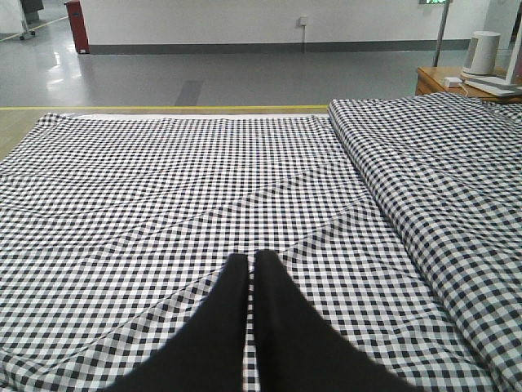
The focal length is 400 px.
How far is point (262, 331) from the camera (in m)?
0.094
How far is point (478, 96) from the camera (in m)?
1.604
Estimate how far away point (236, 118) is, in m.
1.462
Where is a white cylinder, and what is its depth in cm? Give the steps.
Pixel: (479, 63)
Opposite edges: (477, 74), (485, 31)
Size in the image = √((485 - 477)² + (74 - 31)²) = 44 px
Real size ≈ 18.3 cm
Depth = focal length × real size / size in the image = 400 × 18.3 / 44 = 166.4 cm
